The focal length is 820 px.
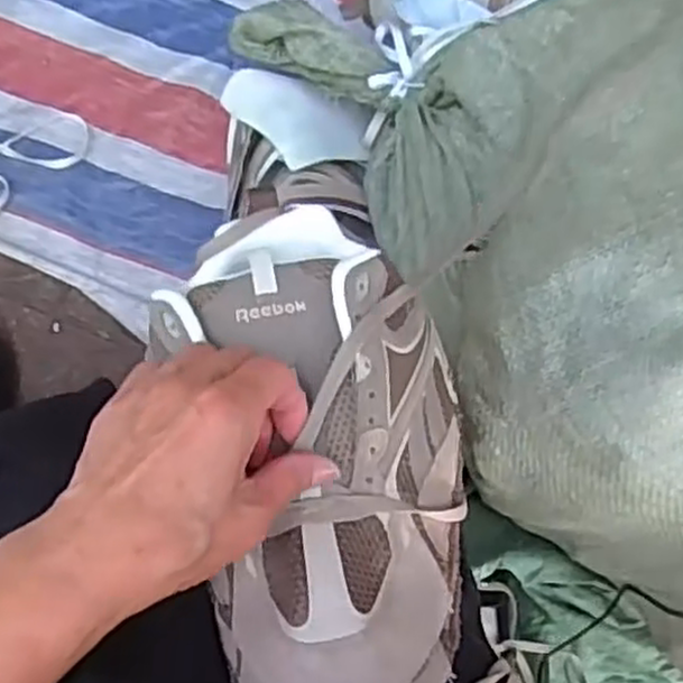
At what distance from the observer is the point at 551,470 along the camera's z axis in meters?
0.521

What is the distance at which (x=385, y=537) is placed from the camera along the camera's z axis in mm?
376

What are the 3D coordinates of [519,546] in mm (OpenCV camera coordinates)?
(152, 176, 687)

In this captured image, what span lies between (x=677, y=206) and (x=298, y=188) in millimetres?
320

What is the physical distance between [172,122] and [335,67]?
27.5cm

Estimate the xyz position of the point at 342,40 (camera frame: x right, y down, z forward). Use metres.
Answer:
(0.000, -0.225, 0.678)

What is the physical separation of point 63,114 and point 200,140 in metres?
0.139

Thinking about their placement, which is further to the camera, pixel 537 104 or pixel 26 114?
pixel 26 114

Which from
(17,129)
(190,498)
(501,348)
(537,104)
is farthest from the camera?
(17,129)

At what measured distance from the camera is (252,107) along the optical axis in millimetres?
728

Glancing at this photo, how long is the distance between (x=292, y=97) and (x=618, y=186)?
0.307 meters

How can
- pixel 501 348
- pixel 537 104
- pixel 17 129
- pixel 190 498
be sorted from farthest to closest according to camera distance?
1. pixel 17 129
2. pixel 537 104
3. pixel 501 348
4. pixel 190 498

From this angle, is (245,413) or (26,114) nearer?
(245,413)

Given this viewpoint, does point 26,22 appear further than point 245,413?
Yes

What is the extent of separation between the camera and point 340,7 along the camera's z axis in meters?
0.882

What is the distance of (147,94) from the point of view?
89.6 cm

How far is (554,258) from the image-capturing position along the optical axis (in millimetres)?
527

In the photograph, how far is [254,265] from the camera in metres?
0.406

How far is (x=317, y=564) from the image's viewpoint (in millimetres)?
353

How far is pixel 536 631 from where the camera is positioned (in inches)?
29.43

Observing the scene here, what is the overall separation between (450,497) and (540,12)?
0.372 metres

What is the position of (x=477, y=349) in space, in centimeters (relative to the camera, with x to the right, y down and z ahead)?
(8.8, 0.7, 54.3)

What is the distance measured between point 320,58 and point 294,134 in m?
0.064
